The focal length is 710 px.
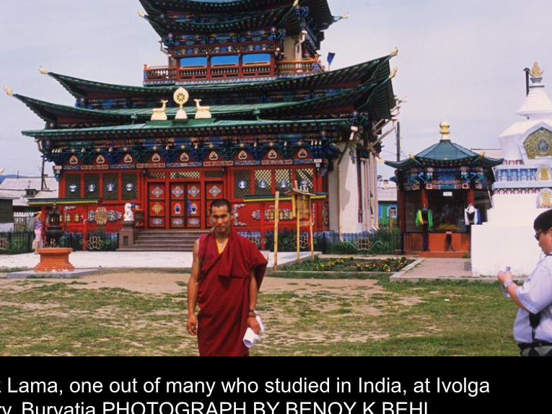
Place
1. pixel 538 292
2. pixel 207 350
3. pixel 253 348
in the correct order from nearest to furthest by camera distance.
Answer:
pixel 538 292
pixel 207 350
pixel 253 348

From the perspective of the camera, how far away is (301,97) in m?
32.2

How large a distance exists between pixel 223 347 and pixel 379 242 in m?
21.3

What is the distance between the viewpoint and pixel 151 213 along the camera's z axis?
30120mm

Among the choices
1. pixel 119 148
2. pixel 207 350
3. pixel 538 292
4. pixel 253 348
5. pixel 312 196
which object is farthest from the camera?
pixel 119 148

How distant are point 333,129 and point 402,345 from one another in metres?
20.6

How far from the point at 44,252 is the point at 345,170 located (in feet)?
51.2

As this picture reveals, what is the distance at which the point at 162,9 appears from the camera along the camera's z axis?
35113mm

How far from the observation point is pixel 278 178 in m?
29.2

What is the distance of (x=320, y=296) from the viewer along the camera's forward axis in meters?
13.6

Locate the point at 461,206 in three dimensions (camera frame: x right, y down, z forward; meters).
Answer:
(6.93, -0.02, 27.00)

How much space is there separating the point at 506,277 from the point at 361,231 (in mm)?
25282

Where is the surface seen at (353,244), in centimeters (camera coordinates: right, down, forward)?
(287, 138, 2671)

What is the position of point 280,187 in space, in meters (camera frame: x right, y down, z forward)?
(0.18, -0.81, 29.10)

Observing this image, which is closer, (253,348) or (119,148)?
(253,348)

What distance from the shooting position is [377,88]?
30.3 meters

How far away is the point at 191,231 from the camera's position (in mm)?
28535

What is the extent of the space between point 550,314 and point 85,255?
72.0ft

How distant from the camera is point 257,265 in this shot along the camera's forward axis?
238 inches

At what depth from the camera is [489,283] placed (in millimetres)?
15031

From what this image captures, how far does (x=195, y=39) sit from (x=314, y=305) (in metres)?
25.1

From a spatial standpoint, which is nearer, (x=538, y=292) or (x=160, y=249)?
(x=538, y=292)
